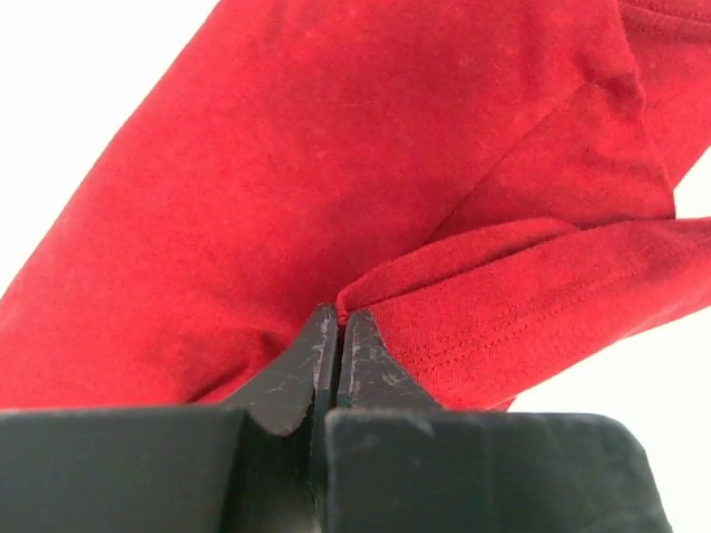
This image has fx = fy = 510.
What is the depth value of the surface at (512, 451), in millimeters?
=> about 32 millimeters
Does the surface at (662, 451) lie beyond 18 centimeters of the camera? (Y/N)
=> Y
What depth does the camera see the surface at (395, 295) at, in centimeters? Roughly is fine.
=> about 17 centimeters
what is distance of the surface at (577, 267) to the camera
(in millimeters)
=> about 173 millimeters
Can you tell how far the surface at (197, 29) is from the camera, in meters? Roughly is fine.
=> about 0.18 meters
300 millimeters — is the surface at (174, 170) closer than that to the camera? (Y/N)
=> Y
